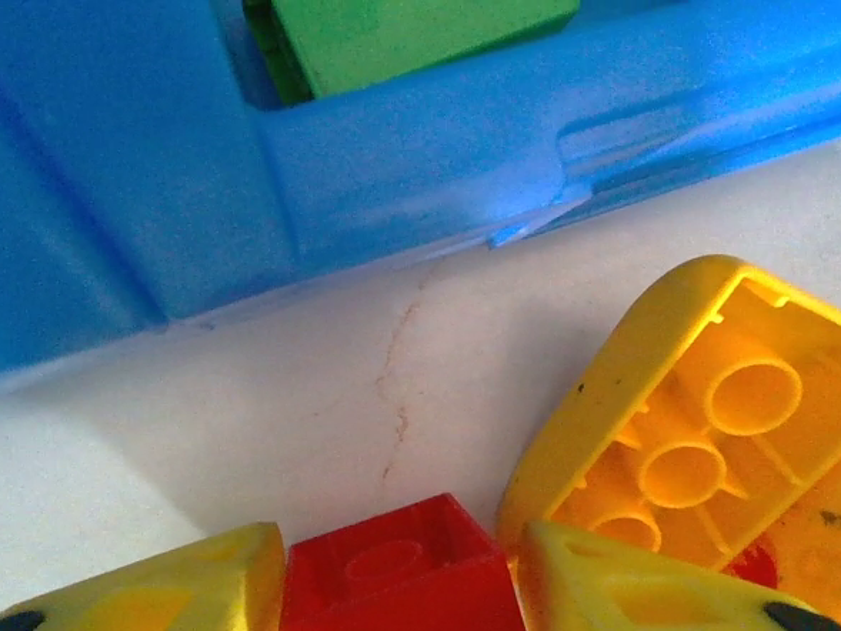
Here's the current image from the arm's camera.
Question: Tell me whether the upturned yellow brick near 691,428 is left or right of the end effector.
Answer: right

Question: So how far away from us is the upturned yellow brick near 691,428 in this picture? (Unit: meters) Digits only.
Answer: 0.081

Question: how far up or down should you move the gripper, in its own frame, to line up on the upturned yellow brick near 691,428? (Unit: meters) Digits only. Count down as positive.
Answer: -0.026

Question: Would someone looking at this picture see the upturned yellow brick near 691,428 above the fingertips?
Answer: yes

